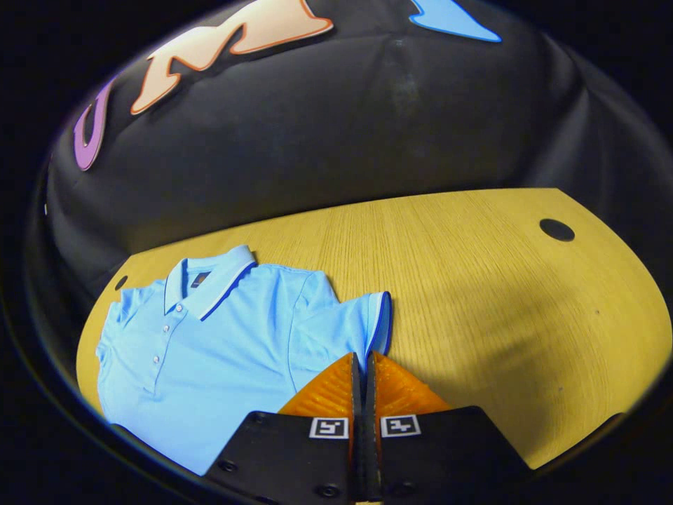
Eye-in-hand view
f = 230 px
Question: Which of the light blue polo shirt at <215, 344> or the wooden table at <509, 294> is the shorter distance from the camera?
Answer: The wooden table

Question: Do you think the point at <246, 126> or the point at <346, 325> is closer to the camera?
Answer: The point at <346, 325>

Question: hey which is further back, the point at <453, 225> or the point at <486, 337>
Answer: The point at <453, 225>

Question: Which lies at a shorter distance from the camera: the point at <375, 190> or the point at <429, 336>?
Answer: The point at <429, 336>

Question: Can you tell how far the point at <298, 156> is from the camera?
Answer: 291 mm

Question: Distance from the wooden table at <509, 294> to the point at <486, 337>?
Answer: 52 mm

